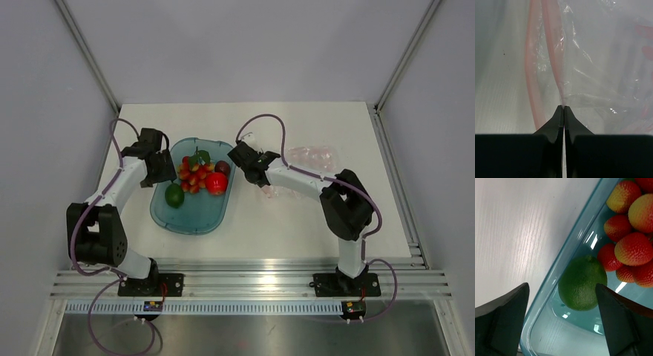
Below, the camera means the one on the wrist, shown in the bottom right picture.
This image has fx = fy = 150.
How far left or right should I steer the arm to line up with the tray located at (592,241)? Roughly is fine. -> right 43 mm
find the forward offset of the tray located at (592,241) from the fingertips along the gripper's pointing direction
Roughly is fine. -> 94 mm
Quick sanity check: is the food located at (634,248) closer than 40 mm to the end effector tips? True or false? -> false
